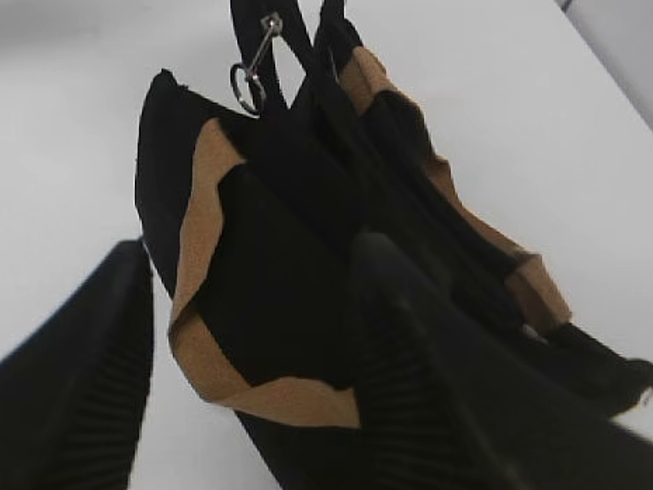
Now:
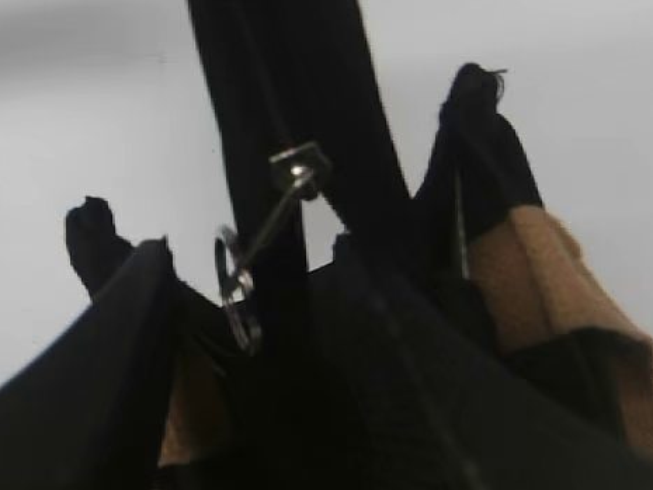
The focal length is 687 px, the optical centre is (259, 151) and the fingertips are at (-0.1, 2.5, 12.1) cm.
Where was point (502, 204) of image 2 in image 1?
[349, 48]
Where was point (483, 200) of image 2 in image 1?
[342, 50]
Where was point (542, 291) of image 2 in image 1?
[368, 80]
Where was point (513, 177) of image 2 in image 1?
[353, 38]
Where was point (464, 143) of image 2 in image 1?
[331, 25]
